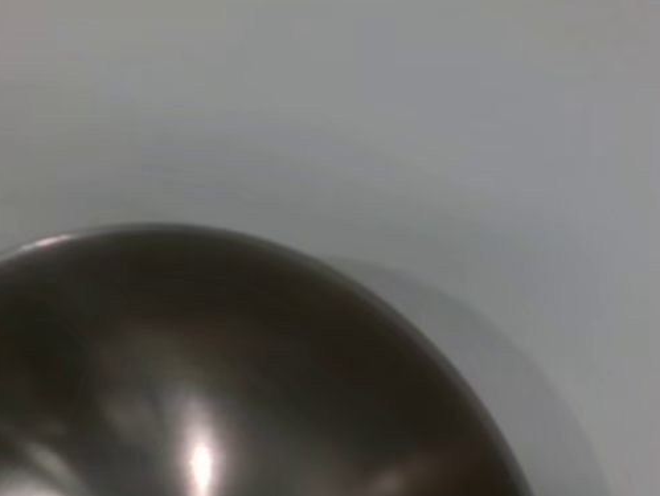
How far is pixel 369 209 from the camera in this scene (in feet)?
1.033

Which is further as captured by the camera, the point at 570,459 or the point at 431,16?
the point at 431,16

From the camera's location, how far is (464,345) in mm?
291

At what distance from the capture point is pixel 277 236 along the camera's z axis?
311 millimetres

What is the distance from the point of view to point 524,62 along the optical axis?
0.341 meters

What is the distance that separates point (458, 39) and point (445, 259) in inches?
4.09

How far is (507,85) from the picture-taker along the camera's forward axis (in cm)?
33.6

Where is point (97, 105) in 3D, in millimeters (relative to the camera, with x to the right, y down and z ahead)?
(-99, -61, 343)

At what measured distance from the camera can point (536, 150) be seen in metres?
0.323

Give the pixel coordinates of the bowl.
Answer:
(218, 397)

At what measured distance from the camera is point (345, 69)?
34.2 centimetres

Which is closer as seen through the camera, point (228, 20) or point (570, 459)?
point (570, 459)

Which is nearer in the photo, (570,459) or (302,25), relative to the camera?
(570,459)

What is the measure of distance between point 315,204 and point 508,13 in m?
0.124

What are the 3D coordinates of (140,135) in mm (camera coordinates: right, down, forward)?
(-79, -47, 335)

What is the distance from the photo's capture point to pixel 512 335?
0.292 m

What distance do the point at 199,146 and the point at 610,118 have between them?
0.549 feet

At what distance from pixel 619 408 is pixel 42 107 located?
25.9 cm
